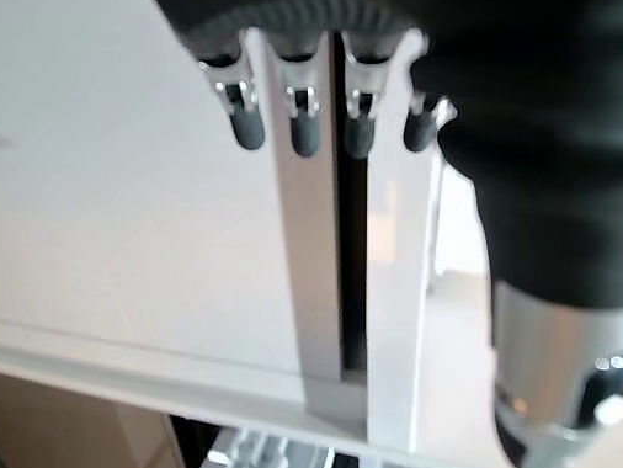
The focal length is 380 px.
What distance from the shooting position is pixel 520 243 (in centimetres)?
5.7

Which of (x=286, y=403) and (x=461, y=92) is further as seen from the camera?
(x=286, y=403)

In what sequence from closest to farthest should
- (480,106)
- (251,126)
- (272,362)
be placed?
(480,106), (251,126), (272,362)

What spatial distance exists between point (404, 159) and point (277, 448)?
1.210 feet

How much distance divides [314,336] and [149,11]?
0.918ft

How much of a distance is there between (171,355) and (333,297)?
0.21 metres

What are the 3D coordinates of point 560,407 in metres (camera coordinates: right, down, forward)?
(0.045, 0.031, 0.064)

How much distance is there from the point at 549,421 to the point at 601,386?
0.041 ft

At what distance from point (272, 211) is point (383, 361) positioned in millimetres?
151

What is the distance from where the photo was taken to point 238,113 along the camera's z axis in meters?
0.16

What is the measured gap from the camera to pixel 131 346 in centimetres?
44.6

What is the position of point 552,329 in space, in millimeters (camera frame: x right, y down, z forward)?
(40, 16, 59)

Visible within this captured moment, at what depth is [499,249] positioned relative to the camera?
0.06 metres

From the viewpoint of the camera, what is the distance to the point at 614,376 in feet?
0.19

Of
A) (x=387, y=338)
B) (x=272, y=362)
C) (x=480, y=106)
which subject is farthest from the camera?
(x=272, y=362)

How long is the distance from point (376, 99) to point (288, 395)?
32.2cm

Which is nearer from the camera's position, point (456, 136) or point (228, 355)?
point (456, 136)

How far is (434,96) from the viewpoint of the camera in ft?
0.21

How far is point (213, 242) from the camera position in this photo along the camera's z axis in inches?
13.84

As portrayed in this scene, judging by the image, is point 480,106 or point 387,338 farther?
point 387,338

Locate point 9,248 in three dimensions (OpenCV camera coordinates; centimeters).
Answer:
(-33.5, 1.7, 46.2)

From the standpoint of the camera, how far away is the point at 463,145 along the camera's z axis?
0.06m

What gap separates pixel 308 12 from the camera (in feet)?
0.23
